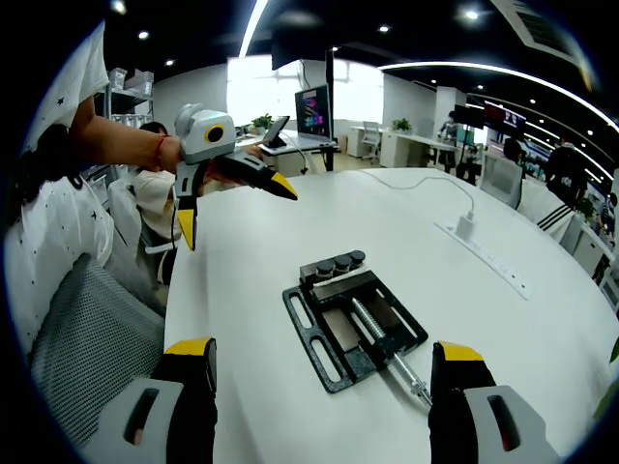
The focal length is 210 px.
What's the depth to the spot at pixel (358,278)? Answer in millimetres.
roughly 238 mm
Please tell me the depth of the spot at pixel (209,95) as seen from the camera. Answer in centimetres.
roughly 271.7 cm
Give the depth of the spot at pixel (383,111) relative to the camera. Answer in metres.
roughly 3.925 m
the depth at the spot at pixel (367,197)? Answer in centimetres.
roughly 54.8 cm
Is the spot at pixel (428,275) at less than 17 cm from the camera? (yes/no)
no
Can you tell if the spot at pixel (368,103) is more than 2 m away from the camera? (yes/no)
yes
